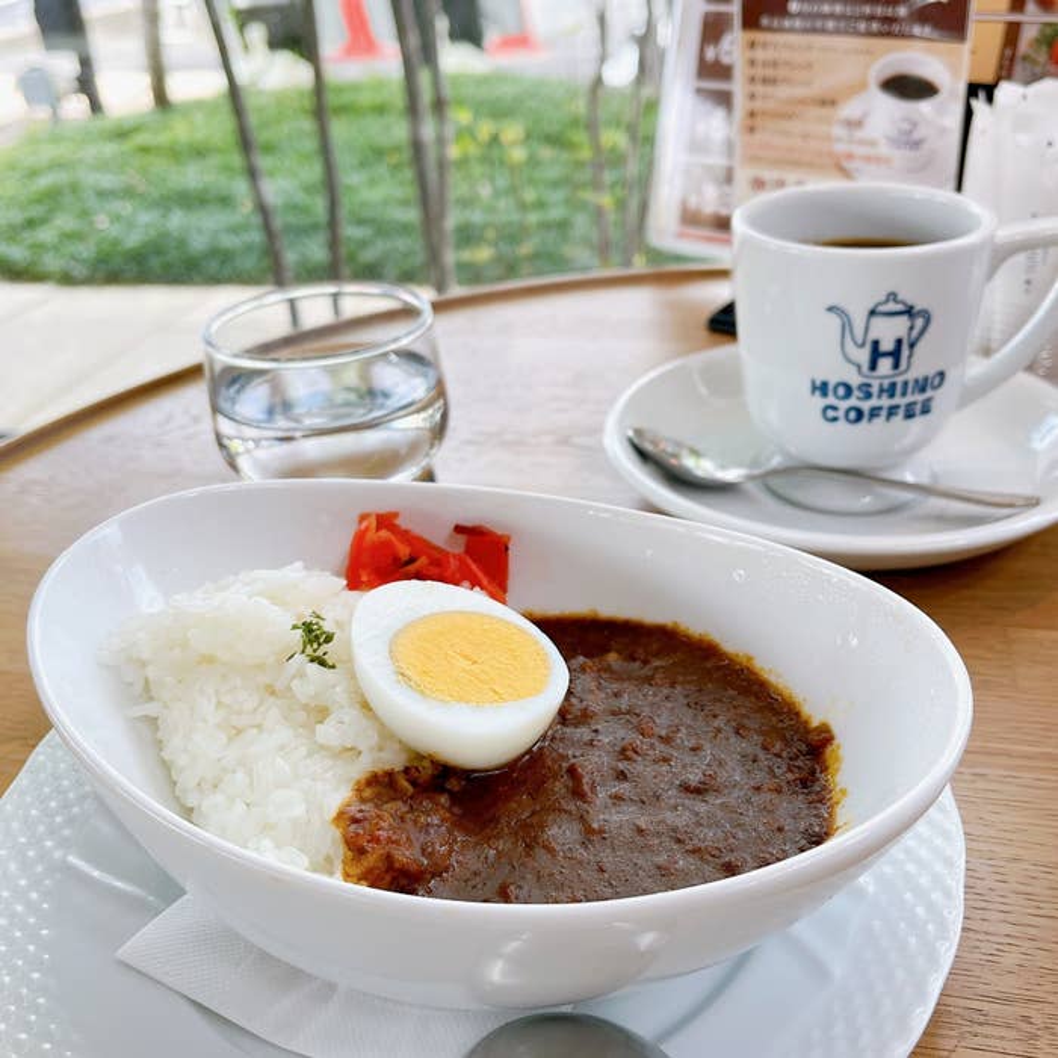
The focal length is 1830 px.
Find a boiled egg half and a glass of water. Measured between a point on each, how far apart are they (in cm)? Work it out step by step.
Boiled egg half: at (455, 671), depth ≈ 45.8 cm
Glass of water: at (327, 383), depth ≈ 56.8 cm
Difference in the image plane ≈ 9.2 cm
Depth difference = 56.8 - 45.8 = 11.0 cm
Distance = √(difference in the image plane² + depth difference²) = √(9.2² + 11.0²) = 14.3 cm
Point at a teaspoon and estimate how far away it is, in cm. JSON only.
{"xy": [729, 475], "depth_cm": 57.1}
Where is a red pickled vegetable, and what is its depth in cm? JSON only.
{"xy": [425, 556], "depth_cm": 48.9}
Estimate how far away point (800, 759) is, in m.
0.439
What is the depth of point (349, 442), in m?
0.564
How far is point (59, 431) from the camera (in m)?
0.658
